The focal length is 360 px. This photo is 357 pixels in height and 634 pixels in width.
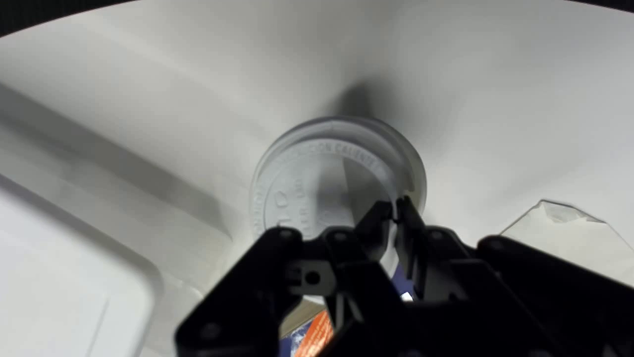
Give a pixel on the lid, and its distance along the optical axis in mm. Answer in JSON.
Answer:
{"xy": [307, 184], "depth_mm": 186}

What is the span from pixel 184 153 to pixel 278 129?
8.5 centimetres

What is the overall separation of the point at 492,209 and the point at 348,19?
0.189 m

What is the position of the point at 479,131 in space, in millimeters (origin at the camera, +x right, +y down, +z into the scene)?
(125, -38, 285)

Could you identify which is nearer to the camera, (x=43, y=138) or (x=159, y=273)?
(x=159, y=273)

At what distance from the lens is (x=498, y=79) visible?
0.906 feet

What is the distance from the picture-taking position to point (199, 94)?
29.9 cm

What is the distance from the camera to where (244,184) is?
30.8cm

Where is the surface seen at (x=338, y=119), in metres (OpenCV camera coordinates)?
(0.009, -0.031, 0.186)

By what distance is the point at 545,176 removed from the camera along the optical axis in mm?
287

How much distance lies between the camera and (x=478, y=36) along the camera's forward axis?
271mm

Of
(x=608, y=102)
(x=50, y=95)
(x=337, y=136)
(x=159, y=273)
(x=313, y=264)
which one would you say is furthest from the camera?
(x=50, y=95)

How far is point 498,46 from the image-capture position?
0.272m

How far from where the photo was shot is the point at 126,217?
1.054ft

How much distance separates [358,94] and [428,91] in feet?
0.177

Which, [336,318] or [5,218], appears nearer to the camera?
[336,318]

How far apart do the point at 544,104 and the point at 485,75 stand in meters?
0.050

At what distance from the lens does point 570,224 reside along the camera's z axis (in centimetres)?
29.3
